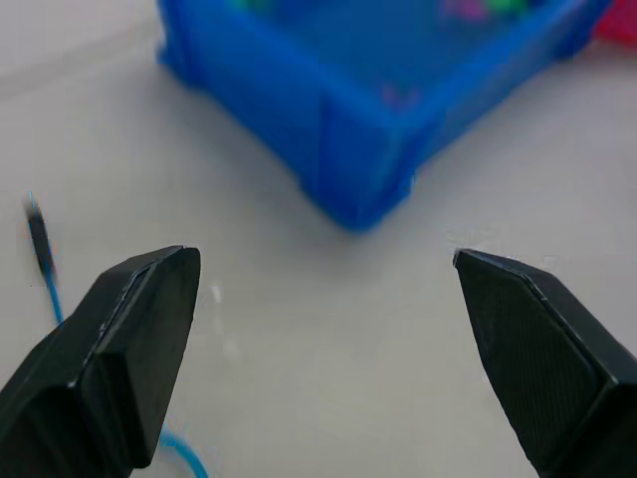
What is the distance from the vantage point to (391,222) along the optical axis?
22.7cm

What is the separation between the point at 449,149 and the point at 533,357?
0.704 feet

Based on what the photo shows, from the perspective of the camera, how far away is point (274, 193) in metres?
0.232

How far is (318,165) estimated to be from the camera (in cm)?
20.6

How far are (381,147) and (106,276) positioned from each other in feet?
0.405

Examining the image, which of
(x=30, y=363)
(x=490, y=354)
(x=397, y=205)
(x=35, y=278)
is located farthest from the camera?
(x=397, y=205)

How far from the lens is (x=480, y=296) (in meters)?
0.089

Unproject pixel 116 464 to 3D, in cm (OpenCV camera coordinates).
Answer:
(-3.2, 3.6, 6.2)

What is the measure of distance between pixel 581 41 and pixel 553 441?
37.6 cm

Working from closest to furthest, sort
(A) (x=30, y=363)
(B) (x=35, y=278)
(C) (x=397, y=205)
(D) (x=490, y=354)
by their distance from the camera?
(A) (x=30, y=363) < (D) (x=490, y=354) < (B) (x=35, y=278) < (C) (x=397, y=205)

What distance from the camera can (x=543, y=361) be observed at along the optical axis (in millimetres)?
66

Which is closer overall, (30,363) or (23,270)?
(30,363)

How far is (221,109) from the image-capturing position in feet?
0.862

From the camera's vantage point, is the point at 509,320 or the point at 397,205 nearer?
the point at 509,320

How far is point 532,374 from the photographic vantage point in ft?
0.225

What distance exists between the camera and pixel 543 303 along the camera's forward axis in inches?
2.66

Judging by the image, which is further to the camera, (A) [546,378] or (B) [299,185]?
(B) [299,185]

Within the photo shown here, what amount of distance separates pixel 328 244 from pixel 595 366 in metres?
0.165

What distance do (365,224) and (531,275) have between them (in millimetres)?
146

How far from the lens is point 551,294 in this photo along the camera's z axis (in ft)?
0.227

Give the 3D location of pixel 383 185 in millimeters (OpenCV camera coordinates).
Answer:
(35, -27, 202)

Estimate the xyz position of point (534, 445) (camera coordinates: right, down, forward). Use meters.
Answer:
(0.039, 0.037, 0.068)

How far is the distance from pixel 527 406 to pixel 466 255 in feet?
0.122
